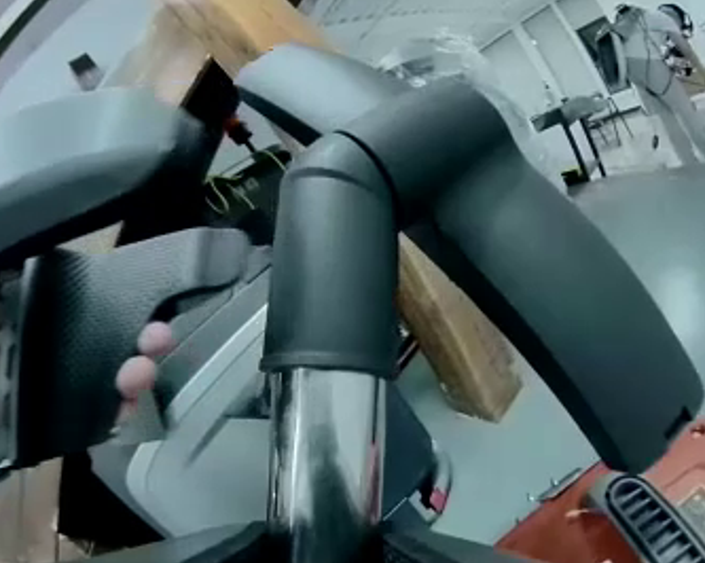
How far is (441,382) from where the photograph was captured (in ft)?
2.797

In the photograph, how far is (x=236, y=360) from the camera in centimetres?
44.5

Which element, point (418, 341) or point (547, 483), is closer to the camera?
point (547, 483)

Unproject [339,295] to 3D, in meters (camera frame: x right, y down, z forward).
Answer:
(-0.004, 0.004, 0.091)

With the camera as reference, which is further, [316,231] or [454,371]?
[454,371]

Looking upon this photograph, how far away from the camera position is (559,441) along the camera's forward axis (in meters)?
0.617

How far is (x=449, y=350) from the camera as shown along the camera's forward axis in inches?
29.62

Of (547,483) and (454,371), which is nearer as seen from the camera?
(547,483)

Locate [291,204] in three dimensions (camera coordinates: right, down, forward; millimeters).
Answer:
(-19, -25, 103)

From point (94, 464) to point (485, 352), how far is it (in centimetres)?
87.5

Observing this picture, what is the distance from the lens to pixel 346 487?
0.075 meters

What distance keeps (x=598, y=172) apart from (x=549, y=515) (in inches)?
116.70

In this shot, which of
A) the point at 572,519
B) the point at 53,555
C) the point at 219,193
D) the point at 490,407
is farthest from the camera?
the point at 219,193

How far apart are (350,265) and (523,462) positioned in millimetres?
783

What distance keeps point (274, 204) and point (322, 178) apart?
1.123 meters

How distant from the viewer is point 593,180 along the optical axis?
2093 millimetres

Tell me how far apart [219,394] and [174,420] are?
3.12 inches

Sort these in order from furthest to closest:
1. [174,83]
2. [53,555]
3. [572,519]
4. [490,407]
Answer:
1. [490,407]
2. [174,83]
3. [53,555]
4. [572,519]

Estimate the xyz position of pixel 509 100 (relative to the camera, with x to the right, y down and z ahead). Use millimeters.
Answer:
(599, -717, 1164)

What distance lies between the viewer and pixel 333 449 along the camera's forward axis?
0.255 feet

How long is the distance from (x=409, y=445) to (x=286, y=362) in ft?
1.987

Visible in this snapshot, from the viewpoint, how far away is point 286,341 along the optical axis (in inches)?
3.49

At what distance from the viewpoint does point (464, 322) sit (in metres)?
0.730
